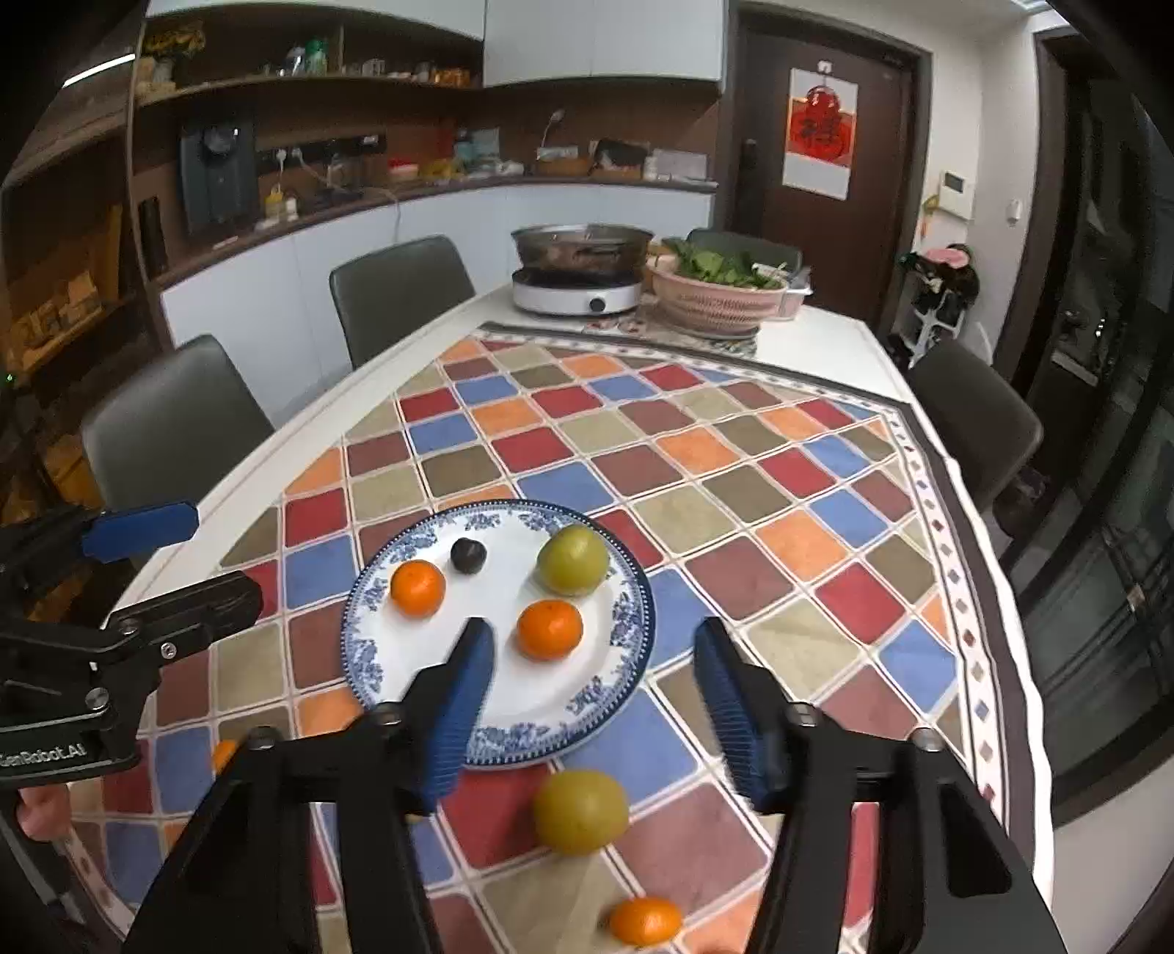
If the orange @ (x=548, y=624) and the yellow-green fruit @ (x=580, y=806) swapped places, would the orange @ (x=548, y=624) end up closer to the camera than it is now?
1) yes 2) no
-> 1
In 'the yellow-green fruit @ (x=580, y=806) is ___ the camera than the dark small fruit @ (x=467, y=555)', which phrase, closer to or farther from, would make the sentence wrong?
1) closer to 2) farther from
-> 2
